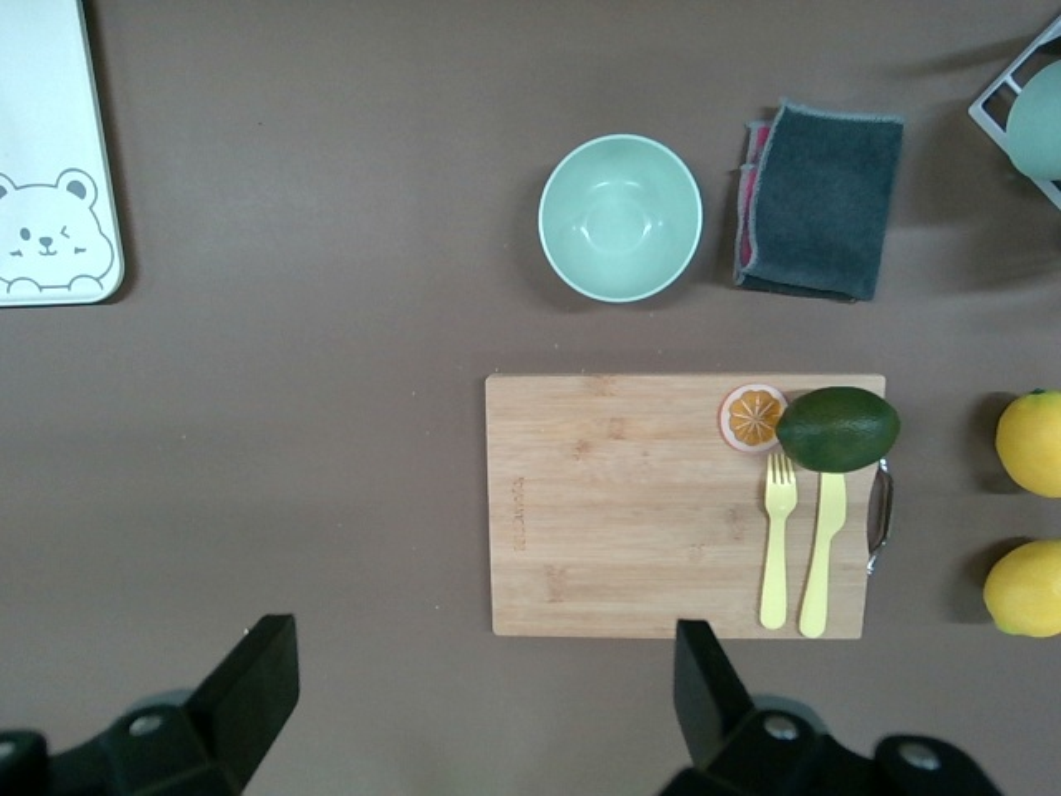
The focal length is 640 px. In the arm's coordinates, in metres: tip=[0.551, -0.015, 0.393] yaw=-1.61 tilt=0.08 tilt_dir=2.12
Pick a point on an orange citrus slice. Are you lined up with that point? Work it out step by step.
Orange citrus slice: at (750, 415)
Spot straight below the gripper: (547, 398)
Offset right in the picture: about 0.168 m
Offset up in the picture: about -0.014 m
Picture right, in the arm's axes = (cos(yaw), sin(yaw)) = (cos(-1.61), sin(-1.61)) = (-0.039, -0.999)
Picture up, in the arm's axes = (-sin(yaw), cos(yaw)) = (0.999, -0.039)
Move = offset right * picture right + offset up * picture up = 0.168 * (-0.039, -0.999) + (-0.014) * (0.999, -0.039) = (-0.021, -0.167) m
Goal = tip + move = (0.551, -0.015) + (-0.021, -0.167) = (0.530, -0.182) m
Distance to move = sqrt((-0.021)^2 + (-0.167)^2) = 0.168 m
Lined up (within 0.02 m)? 0.168 >= 0.02, so no
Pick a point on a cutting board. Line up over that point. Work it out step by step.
Cutting board: at (627, 514)
Spot straight below the gripper: (547, 398)
Offset right in the picture: about 0.068 m
Offset up in the picture: about -0.102 m
Picture right, in the arm's axes = (cos(yaw), sin(yaw)) = (cos(-1.61), sin(-1.61)) = (-0.039, -0.999)
Picture up, in the arm's axes = (-sin(yaw), cos(yaw)) = (0.999, -0.039)
Move = offset right * picture right + offset up * picture up = 0.068 * (-0.039, -0.999) + (-0.102) * (0.999, -0.039) = (-0.105, -0.064) m
Goal = tip + move = (0.551, -0.015) + (-0.105, -0.064) = (0.446, -0.079) m
Distance to move = sqrt((-0.105)^2 + (-0.064)^2) = 0.123 m
Already lined up (within 0.02 m)? 0.123 >= 0.02, so no
